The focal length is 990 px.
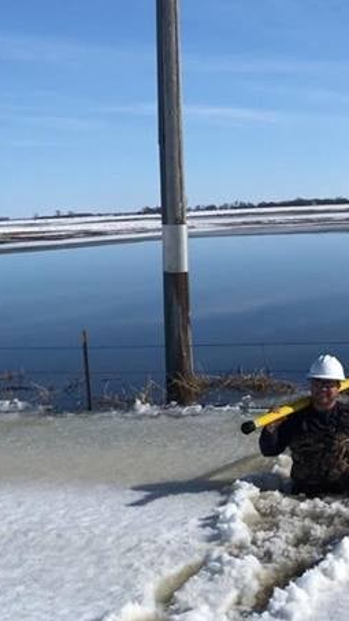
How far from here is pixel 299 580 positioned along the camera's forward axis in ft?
16.2

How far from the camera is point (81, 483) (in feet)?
24.6

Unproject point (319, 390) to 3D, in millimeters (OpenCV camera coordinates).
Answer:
(956, 525, 6565)

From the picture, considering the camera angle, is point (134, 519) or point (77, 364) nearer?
point (134, 519)

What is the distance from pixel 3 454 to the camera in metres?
8.62

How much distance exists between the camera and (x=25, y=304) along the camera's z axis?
80.6 feet

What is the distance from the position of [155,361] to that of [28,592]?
31.9 ft

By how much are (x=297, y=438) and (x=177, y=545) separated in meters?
1.27

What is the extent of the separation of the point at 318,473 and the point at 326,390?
536 mm

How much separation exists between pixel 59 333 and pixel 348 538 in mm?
13966

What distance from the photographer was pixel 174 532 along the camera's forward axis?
5985 mm

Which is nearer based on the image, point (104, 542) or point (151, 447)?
point (104, 542)

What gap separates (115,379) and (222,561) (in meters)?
8.30

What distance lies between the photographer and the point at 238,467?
24.7ft

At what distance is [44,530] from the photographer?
6.29 metres

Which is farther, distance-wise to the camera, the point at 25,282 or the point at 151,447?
the point at 25,282

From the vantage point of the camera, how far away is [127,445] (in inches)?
341

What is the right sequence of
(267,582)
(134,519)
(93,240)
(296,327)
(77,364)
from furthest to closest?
1. (93,240)
2. (296,327)
3. (77,364)
4. (134,519)
5. (267,582)

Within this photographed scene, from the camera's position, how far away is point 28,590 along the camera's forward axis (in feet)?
17.1

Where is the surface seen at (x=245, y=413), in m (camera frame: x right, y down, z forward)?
(0.68, 0.97, 9.55)

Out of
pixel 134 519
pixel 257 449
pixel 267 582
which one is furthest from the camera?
pixel 257 449

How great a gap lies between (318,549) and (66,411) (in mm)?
5432

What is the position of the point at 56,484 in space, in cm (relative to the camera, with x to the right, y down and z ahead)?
(-85, 126, 749)
